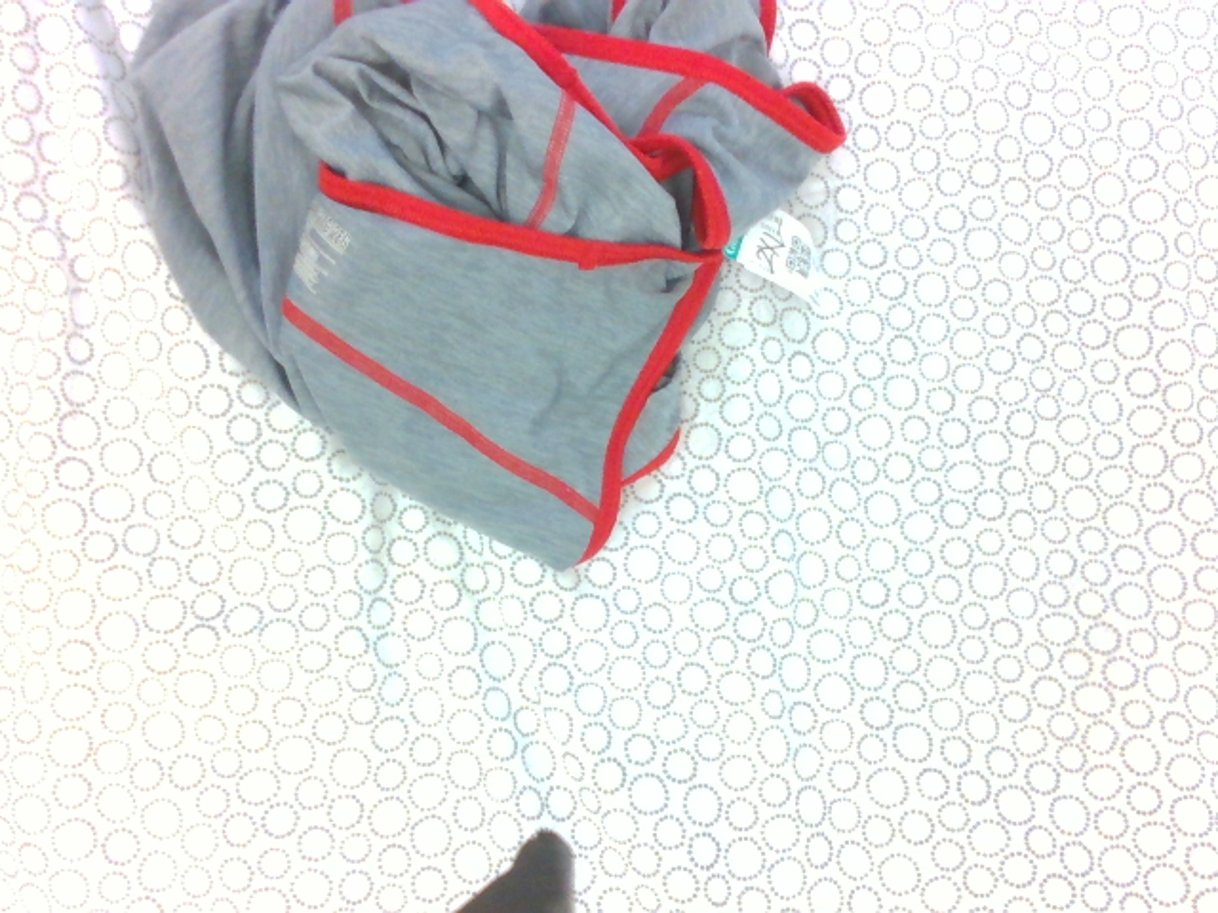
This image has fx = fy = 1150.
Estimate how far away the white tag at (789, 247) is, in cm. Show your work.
Actual size ≈ 3.1 cm
Edges: (771, 281), (802, 224)
Apparent size = sqrt((802 - 771)^2 + (281 - 224)^2) = 65 px
Depth = focal length * actual size / apparent size = 1150 * 3.1 / 65 = 54.8 cm
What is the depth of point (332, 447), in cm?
51.6
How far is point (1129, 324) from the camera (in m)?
0.54
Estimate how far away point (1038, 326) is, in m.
0.54
